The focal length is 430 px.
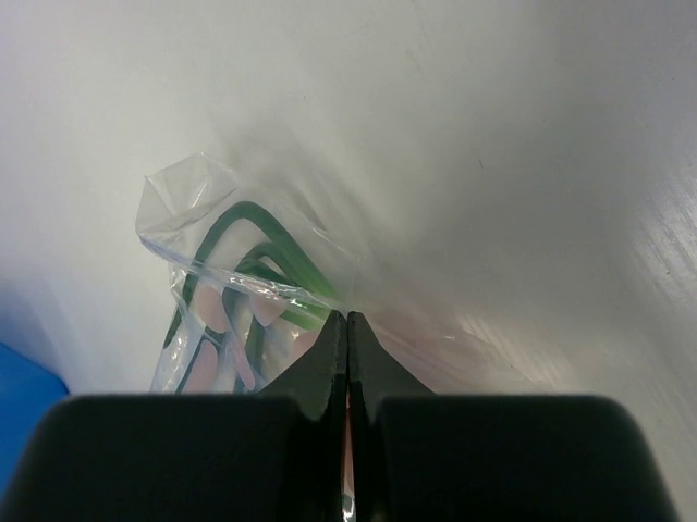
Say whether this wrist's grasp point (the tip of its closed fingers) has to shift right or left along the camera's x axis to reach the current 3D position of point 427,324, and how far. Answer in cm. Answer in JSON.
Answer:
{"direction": "right", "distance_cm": 3.3}

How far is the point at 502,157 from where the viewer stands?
0.474 feet

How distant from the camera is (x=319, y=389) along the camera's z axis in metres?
0.080

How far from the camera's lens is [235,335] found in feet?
0.775

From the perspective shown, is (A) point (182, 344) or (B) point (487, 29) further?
(A) point (182, 344)

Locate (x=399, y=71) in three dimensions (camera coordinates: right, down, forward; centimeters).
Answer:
(1.7, -7.1, 15.5)

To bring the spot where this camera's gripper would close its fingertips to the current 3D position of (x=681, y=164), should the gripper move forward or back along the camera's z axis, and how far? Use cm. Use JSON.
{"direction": "back", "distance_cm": 2.9}

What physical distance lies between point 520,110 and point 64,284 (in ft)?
1.206

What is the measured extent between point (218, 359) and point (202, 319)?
0.026 metres

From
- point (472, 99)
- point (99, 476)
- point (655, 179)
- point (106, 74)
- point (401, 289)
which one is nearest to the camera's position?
point (99, 476)

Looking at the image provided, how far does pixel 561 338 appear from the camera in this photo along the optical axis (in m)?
0.150

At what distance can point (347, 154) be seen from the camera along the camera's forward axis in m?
0.175

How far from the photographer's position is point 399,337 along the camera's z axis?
7.33 inches

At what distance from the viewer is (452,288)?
16.7 centimetres

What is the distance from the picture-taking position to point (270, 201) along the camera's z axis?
202 millimetres

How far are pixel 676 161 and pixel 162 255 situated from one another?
252 millimetres

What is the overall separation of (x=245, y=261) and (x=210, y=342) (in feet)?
0.218

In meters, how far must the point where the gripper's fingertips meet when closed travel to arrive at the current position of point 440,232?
0.050

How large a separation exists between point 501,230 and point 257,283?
121 mm

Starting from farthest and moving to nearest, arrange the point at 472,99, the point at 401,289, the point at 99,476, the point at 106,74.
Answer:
the point at 106,74, the point at 401,289, the point at 472,99, the point at 99,476

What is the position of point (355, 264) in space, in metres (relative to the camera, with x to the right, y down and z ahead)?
(0.001, 0.000, 0.187)

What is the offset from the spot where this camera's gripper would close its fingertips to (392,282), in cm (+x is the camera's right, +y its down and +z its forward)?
(1.8, -1.2, 3.1)

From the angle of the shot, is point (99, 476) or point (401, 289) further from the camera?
point (401, 289)

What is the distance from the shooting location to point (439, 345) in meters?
0.177

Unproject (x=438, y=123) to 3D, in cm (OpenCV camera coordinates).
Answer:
(3.1, -5.1, 15.3)

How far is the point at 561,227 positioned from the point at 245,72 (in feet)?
0.488

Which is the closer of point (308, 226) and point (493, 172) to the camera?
point (493, 172)
